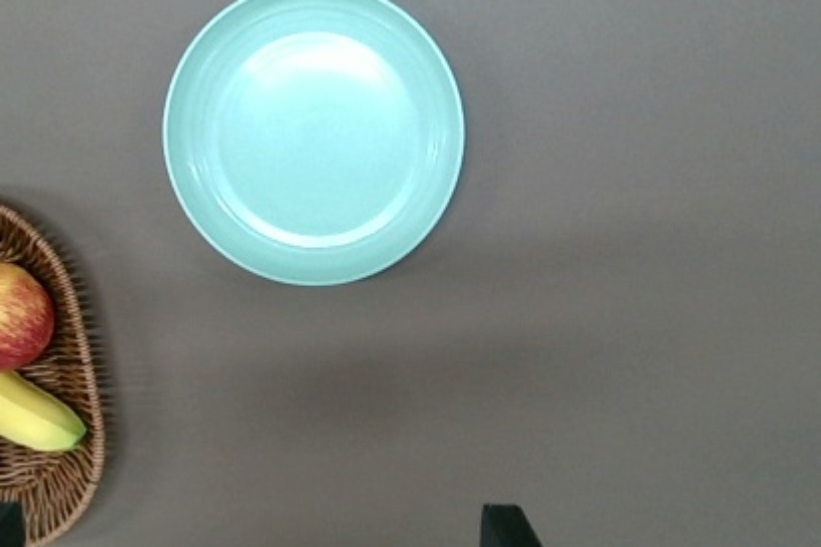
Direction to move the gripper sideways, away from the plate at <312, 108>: left.
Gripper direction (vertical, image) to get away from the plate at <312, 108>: down.
